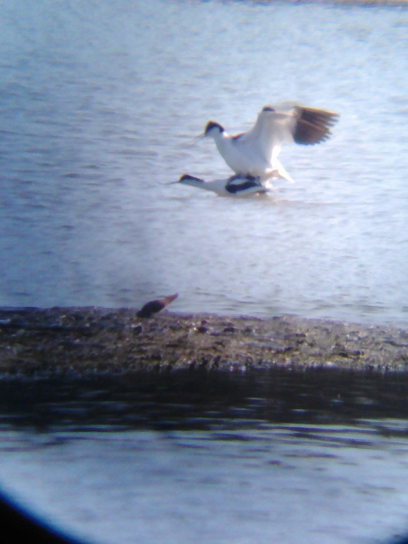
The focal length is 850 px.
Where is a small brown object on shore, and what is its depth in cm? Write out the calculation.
Location: (155, 305)
Endpoints: (137, 315), (177, 294)
Size in pixels = √((177 − 137)² + (315 − 294)²) = 45 px
True size ≈ 12.5 cm
Distance from the camera = focal length × true size ÷ size in pixels = 850 × 12.5 ÷ 45 = 236.1 cm
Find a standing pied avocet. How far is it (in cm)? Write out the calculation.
Location: (271, 138)
Endpoints: (221, 156), (337, 114)
Size in pixels = √((337 − 221)² + (156 − 114)²) = 123 px
True size ≈ 36.7 cm
Distance from the camera = focal length × true size ÷ size in pixels = 850 × 36.7 ÷ 123 = 253.6 cm
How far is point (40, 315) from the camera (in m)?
2.319
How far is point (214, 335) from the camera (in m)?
2.361
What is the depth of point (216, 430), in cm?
204.6
